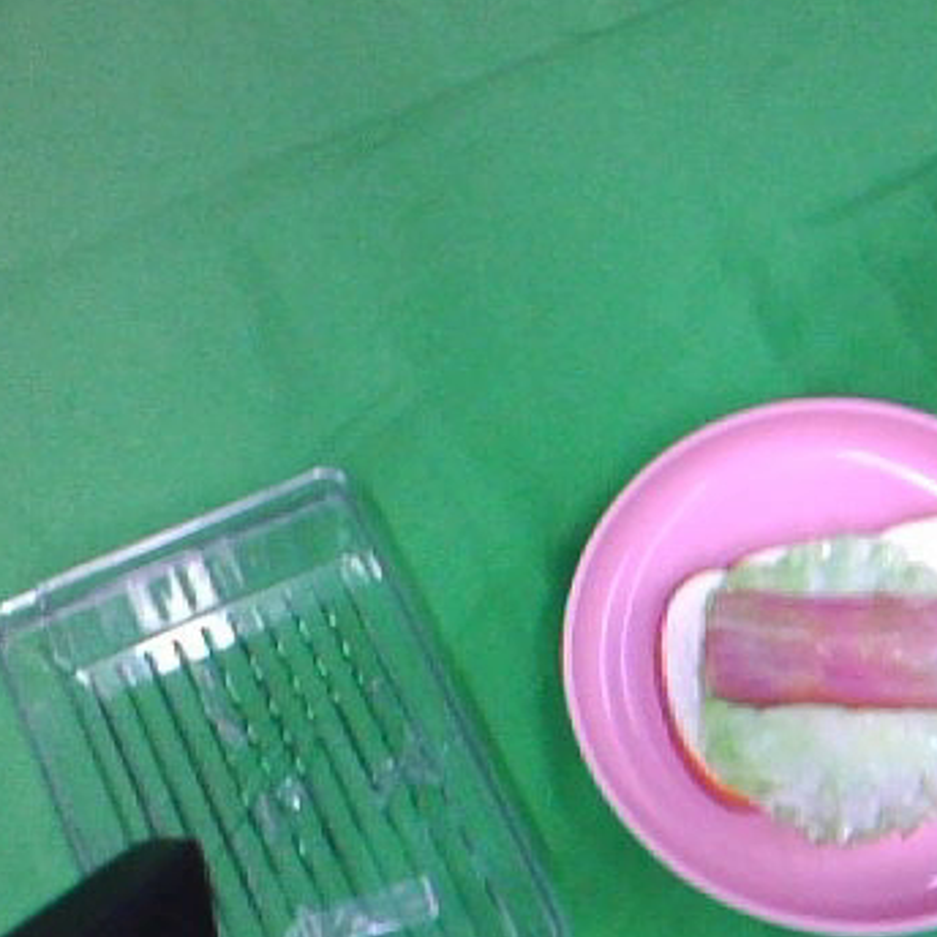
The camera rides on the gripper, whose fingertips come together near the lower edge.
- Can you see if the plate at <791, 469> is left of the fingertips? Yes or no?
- No
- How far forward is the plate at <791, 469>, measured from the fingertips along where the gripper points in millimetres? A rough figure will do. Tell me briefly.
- Roughly 414 millimeters.
